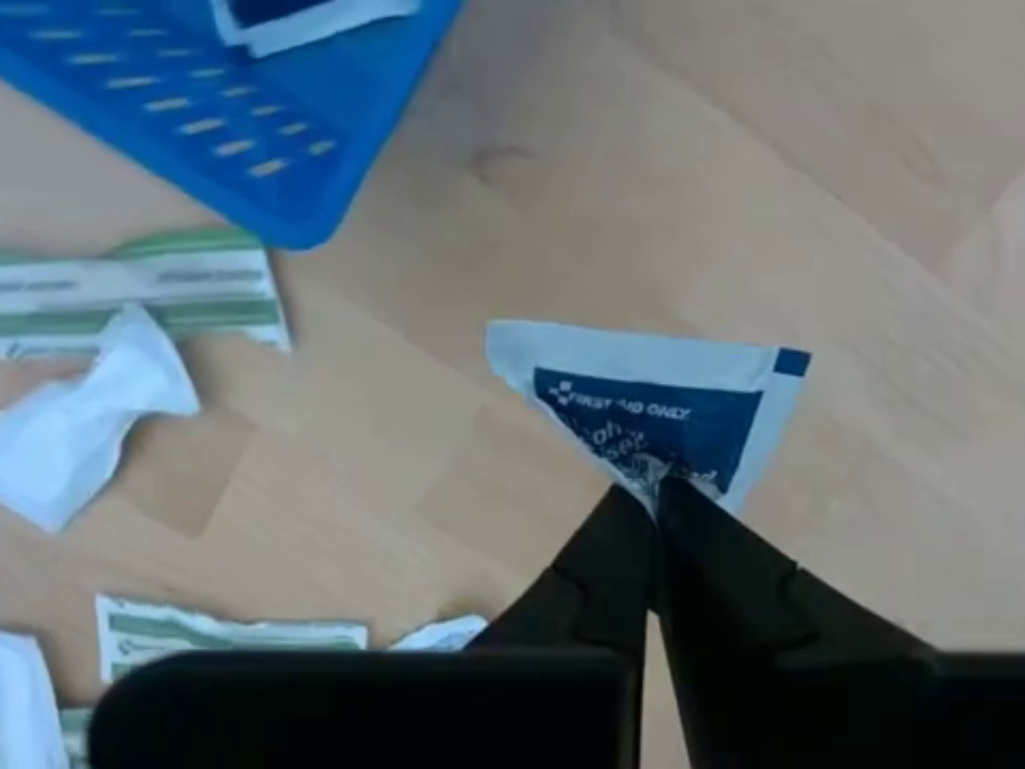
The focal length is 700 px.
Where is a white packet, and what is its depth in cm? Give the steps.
Location: (41, 458)
Edges: (45, 383), (116, 465)
Size in pixels = √((116 − 45)² + (465 − 383)²) = 108 px
True size ≈ 2.9 cm
Distance from the camera = focal length × true size ÷ size in pixels = 700 × 2.9 ÷ 108 = 18.8 cm
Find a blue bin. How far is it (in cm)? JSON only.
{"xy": [263, 131], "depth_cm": 14.5}
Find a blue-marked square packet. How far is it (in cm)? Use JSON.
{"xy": [671, 404], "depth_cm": 10.1}
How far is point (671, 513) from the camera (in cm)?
9.0
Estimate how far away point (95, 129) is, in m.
0.12
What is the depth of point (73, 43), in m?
0.13
